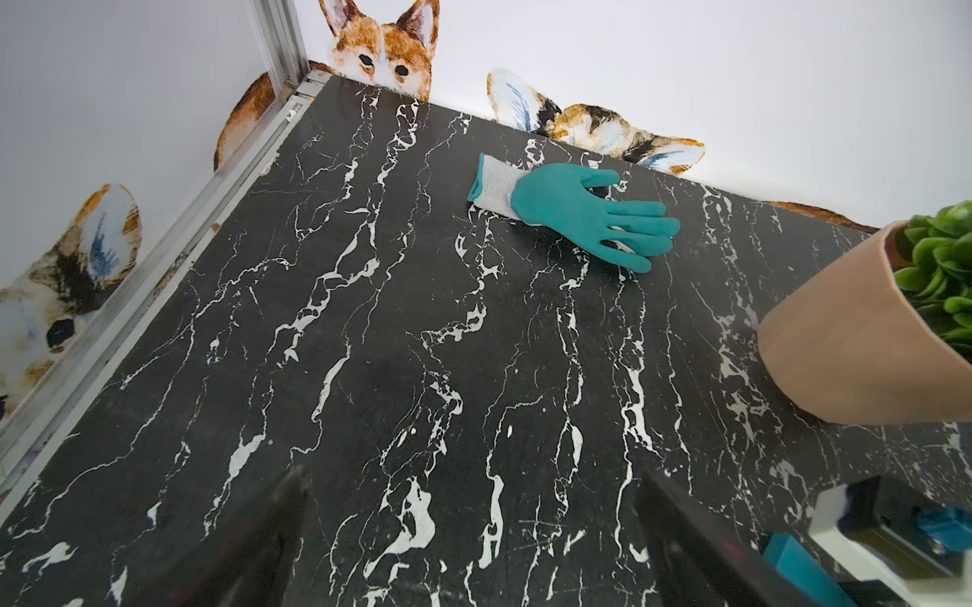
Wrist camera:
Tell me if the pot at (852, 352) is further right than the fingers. Yes
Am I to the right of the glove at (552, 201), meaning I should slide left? No
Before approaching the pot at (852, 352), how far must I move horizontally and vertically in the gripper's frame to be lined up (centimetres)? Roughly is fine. 28cm right, 6cm down
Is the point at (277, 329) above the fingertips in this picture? Yes
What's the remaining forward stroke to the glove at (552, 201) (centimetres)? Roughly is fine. 29cm
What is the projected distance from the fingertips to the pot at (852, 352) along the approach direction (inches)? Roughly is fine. 6in
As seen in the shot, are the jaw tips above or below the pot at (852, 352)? Below
